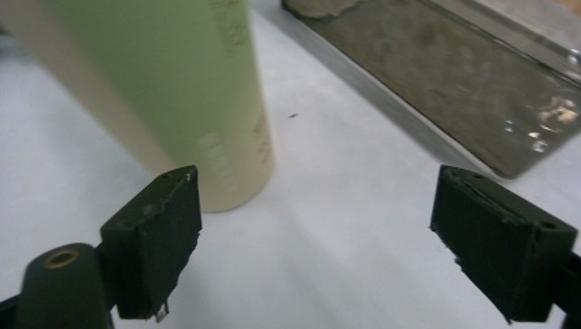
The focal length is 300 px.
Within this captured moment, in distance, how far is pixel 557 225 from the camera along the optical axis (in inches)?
2.45

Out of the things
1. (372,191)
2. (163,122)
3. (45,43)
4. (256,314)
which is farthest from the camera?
(372,191)

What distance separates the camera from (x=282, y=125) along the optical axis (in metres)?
0.226

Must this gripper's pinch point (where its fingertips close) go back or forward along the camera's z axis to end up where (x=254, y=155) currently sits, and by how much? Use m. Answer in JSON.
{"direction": "forward", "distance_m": 0.051}

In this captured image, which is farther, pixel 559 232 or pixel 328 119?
pixel 328 119

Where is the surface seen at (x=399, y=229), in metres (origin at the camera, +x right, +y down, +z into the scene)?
(0.067, 0.040, 0.183)

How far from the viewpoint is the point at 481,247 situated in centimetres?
7.5

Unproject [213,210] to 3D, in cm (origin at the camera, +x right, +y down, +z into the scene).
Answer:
(-4.9, 2.9, 18.9)

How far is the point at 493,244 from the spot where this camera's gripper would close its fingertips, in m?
0.059

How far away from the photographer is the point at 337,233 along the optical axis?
184 millimetres

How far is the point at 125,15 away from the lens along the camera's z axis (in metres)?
0.077

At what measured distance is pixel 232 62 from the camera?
111 mm

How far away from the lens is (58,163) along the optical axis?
22.1cm

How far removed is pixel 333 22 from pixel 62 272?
0.244 meters

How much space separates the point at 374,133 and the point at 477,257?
150mm

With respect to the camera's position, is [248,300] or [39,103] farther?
[39,103]

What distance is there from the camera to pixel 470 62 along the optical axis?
16.4cm

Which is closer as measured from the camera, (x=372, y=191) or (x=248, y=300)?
(x=248, y=300)

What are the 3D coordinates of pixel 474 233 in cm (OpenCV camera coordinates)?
(4.8, 1.8, 7.7)

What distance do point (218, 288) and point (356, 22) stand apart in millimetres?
205

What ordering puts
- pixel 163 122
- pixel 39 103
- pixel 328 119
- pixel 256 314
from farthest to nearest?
pixel 39 103 > pixel 328 119 > pixel 256 314 > pixel 163 122

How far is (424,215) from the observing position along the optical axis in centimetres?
18.6

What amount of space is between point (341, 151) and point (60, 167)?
207mm

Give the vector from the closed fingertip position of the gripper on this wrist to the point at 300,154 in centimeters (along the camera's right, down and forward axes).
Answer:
(-0.1, -1.4, 10.1)

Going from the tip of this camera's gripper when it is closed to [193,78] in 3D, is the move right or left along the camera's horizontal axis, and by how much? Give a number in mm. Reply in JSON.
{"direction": "left", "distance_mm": 42}

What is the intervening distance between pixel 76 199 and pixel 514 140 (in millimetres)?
282

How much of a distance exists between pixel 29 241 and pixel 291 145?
0.183 meters
